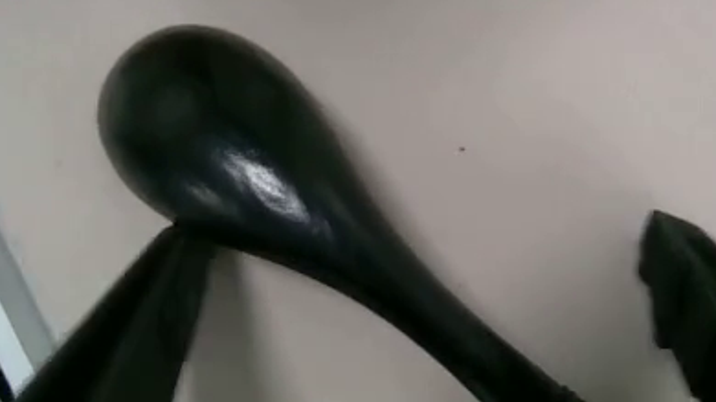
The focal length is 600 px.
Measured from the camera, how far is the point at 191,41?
0.12 meters

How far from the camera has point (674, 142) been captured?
0.416ft

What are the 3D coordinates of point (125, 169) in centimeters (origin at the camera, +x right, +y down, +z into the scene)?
(-4.4, -0.6, 11.7)

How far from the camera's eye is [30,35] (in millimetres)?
140

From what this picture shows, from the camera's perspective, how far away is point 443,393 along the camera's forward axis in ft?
0.39

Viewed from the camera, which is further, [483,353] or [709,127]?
[709,127]

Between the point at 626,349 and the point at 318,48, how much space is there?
0.09 m

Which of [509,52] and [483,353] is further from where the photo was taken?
[509,52]

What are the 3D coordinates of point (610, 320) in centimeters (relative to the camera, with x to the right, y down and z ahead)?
(5.2, 2.5, 11.9)

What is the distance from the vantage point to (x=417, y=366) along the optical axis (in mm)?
119

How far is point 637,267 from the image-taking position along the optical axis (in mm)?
121

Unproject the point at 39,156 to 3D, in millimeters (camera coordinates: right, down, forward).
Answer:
(-69, -9, 134)

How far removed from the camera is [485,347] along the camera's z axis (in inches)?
4.12

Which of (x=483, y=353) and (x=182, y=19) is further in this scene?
(x=182, y=19)

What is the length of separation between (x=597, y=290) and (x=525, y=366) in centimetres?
2.6

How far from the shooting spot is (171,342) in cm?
10.2

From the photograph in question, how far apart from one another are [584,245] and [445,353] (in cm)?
4.1

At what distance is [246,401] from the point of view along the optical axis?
0.12 m

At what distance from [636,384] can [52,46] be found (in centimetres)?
14.6
